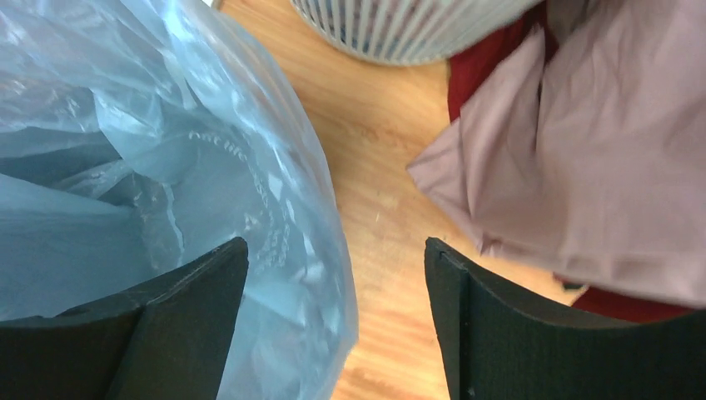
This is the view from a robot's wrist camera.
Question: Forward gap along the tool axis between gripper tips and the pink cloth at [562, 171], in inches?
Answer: approximately 4.9 inches

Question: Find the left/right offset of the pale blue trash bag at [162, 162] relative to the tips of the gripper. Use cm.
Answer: 15.4 centimetres to the left

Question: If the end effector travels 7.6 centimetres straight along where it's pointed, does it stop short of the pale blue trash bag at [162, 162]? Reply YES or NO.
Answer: YES

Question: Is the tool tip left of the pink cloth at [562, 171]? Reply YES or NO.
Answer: YES

